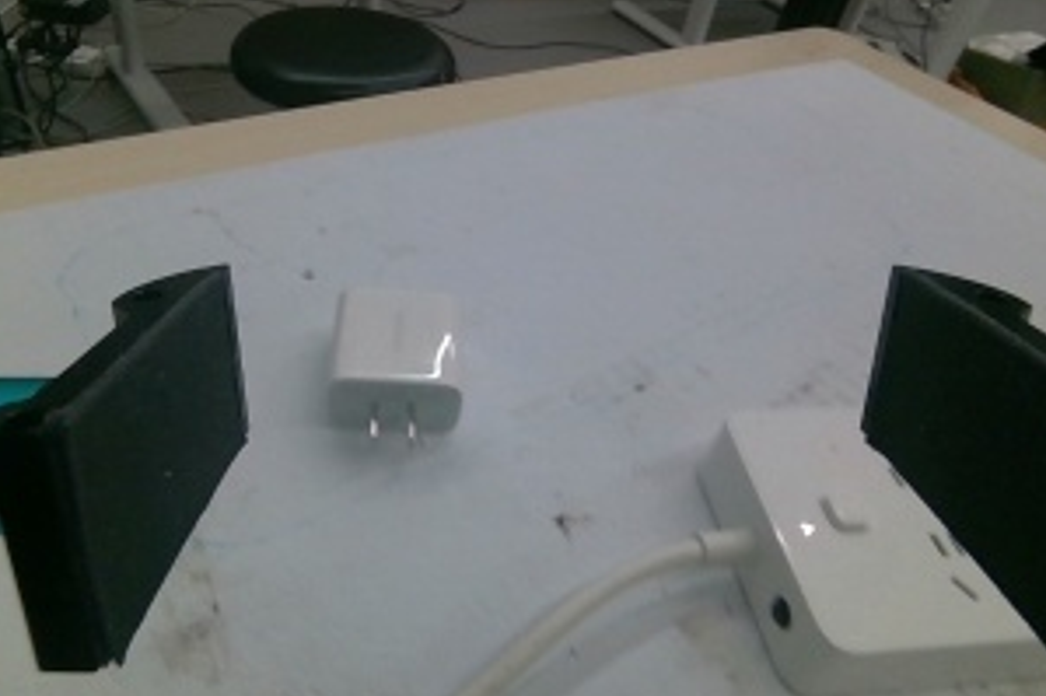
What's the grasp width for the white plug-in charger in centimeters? 4.2 centimetres.
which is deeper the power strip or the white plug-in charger The white plug-in charger.
